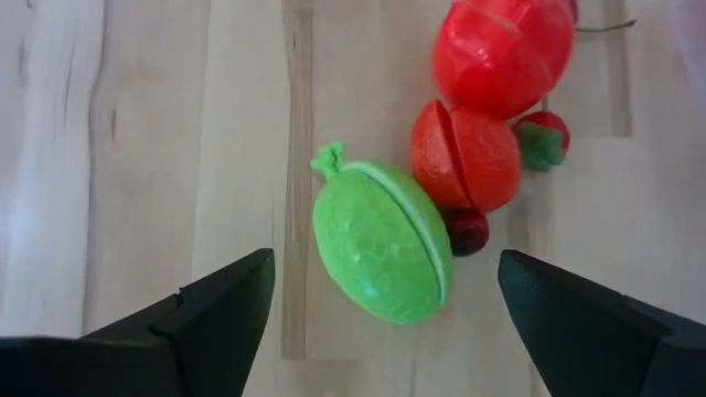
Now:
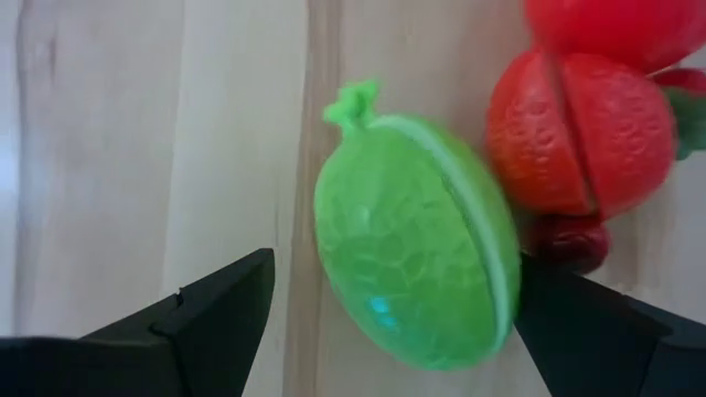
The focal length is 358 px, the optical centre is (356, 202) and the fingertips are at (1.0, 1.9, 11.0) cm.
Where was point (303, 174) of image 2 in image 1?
[290, 195]
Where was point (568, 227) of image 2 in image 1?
[464, 218]
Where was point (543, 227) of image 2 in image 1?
[450, 219]
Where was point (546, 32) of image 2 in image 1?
[446, 92]
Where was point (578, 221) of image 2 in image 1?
[470, 214]
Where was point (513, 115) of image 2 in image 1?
[424, 144]
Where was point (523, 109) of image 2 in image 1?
[429, 141]
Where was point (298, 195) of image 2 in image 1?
[287, 211]
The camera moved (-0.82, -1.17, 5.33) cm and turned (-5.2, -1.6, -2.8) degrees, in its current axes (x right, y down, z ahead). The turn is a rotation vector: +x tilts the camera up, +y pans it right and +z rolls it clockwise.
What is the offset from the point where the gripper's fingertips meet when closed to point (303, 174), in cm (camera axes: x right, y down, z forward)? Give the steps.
Same point in image 1: (290, 195)
Lens distortion: small
Without the rotation = (290, 195) rotated by (5.2, 1.6, 2.8) degrees = (301, 159)
Parallax in y = 159 - 174 = -15 px
Pixels from centre = 159 - 202 = -43 px
Depth = (focal length * move down - pixels from centre * move ahead) / parallax = (358 * (-1.17) - (-43) * 5.33) / (-15) = (-418.86 - (-229.19)) / (-15) = -189.67 / (-15) = 12.6 cm
Right of the camera = (x - centre x) * depth / focal length = (303 - 356) * 12.6 / 358 = -1.9 cm
Down from the camera = (y - centre y) * depth / focal length = (174 - 202) * 12.6 / 358 = -1.0 cm
From the fingertips = (right, down, depth) - fingertips = (-1.9, -1.0, 12.6) - (1.0, 1.9, 11.0) = (-2.9, -2.9, 1.6) cm
Between the fingers? no
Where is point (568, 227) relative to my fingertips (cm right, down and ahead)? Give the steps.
Same point in image 1: (464, 218)
Lens distortion: small
Without the rotation = (464, 218) rotated by (5.2, 1.6, 2.8) degrees = (475, 191)
Parallax in x = 475 - 568 = -93 px
Pixels from centre = 475 - 356 = 119 px
Depth = (focal length * move right - pixels from centre * move ahead) / parallax = (358 * (-0.82) - 119 * 5.33) / (-93) = (-293.56 - 634.27) / (-93) = -927.83 / (-93) = 10.0 cm
Right of the camera = (x - centre x) * depth / focal length = (568 - 356) * 10.0 / 358 = 5.9 cm
Down from the camera = (y - centre y) * depth / focal length = (227 - 202) * 10.0 / 358 = 0.7 cm
From the fingertips = (right, down, depth) - fingertips = (5.9, 0.7, 10.0) - (1.0, 1.9, 11.0) = (4.9, -1.2, -1.0) cm
Between the fingers? maybe
